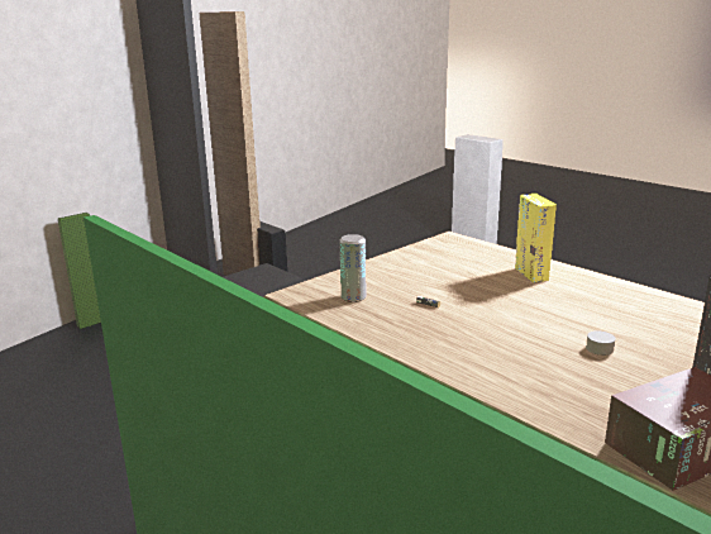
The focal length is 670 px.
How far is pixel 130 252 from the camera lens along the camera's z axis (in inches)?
40.17

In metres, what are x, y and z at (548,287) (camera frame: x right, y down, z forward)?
(0.415, 0.045, 1.453)

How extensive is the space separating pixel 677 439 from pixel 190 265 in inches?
25.97

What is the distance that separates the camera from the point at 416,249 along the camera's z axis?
5.550ft

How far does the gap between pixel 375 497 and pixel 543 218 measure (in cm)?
88.7

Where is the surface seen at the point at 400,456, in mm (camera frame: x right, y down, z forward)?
(43, 184, 654)

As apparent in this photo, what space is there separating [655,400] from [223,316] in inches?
22.84

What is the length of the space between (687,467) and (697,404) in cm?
9.0

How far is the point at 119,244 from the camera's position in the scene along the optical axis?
41.20 inches

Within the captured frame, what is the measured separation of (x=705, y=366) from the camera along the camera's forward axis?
988 millimetres

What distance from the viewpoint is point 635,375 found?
3.638 ft

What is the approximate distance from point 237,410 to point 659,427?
21.26 inches

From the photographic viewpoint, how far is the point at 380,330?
4.175ft

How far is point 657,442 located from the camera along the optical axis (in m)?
0.855

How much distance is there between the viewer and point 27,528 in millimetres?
1934

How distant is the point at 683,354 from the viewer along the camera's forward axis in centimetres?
117.0

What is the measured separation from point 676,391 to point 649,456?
0.105 m

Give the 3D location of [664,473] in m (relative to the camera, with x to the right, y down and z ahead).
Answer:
(0.389, 0.261, 0.853)
